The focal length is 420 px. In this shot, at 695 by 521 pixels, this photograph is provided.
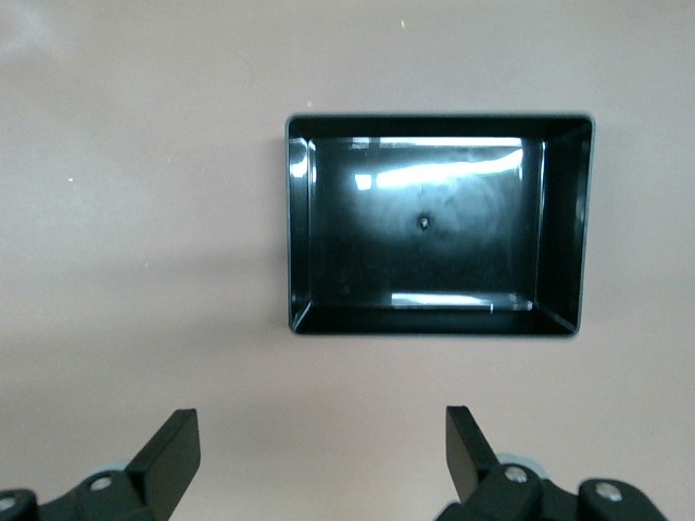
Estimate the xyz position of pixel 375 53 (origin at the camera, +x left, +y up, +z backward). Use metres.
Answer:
(-0.031, 0.260, -0.521)

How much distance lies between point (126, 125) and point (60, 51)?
123 millimetres

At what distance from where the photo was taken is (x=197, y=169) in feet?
1.80

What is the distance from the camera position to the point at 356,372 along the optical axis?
57.8 centimetres

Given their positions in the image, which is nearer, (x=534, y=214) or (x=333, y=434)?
(x=534, y=214)

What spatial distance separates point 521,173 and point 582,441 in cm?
37.7

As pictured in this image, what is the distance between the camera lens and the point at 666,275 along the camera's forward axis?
539 millimetres

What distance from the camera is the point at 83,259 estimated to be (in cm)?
57.2

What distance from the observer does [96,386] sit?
0.60 m

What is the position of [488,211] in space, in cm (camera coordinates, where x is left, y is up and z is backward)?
(-17.8, 6.6, -54.2)

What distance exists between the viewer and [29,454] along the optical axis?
615 mm

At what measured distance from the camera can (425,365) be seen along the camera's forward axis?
0.57 m

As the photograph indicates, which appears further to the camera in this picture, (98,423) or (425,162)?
(98,423)

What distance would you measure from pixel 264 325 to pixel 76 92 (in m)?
0.39

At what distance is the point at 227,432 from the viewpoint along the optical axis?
0.60 meters

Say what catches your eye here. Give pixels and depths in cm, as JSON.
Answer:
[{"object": "box", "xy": [424, 250], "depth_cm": 55.3}]

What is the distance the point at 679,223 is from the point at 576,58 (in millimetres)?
246
